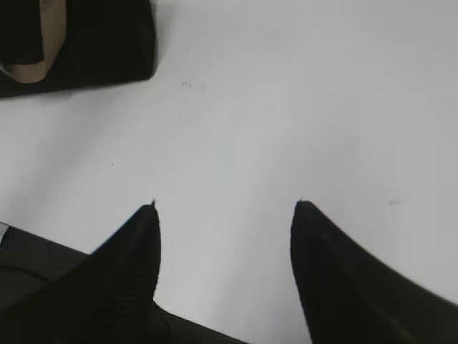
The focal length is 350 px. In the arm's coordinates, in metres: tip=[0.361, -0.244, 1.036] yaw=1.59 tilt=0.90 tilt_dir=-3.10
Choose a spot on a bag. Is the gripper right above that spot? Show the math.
Bag: at (86, 42)
Going straight down, the gripper lands at: (232, 303)
Gap right in the image ≈ -0.169 m
Gap up in the image ≈ 0.285 m
Image right, in the arm's axes = (cos(yaw), sin(yaw)) = (cos(1.59), sin(1.59)) = (-0.019, 1.000)
Image up, in the arm's axes = (-sin(yaw), cos(yaw)) = (-1.000, -0.019)
Move = gap right · image right + gap up · image up = -0.169 · (-0.019, 1.000) + 0.285 · (-1.000, -0.019) = (-0.282, -0.174) m
Target = tip + move = (0.361, -0.244) + (-0.282, -0.174) = (0.079, -0.418) m
Length of the move = √((-0.282)² + (-0.174)²) = 0.331 m
Lined up (within 0.02 m)? 0.331 ≥ 0.02, so no
